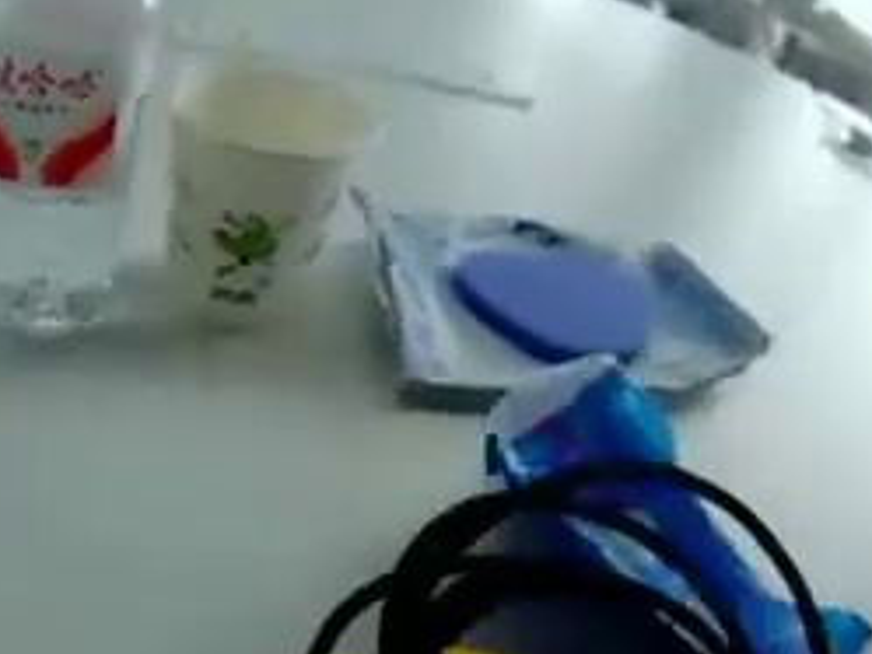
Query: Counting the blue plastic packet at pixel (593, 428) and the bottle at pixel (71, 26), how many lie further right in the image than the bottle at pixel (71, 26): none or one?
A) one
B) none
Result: A
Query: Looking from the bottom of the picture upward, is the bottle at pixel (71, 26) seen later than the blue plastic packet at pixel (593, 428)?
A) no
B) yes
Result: B
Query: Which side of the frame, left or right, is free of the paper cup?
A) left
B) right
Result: B
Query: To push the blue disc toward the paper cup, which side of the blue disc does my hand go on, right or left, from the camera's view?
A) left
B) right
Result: B
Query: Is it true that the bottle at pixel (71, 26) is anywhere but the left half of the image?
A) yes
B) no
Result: B
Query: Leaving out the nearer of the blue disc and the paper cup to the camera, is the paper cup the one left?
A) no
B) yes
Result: A
